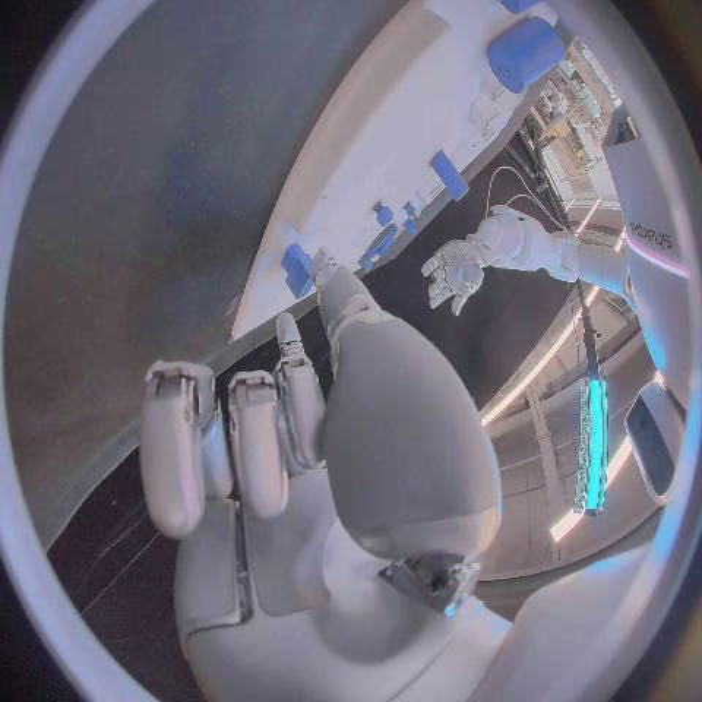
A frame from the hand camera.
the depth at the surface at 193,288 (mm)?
89mm

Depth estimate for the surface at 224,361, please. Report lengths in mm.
202mm

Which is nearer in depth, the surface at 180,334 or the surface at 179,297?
The surface at 179,297

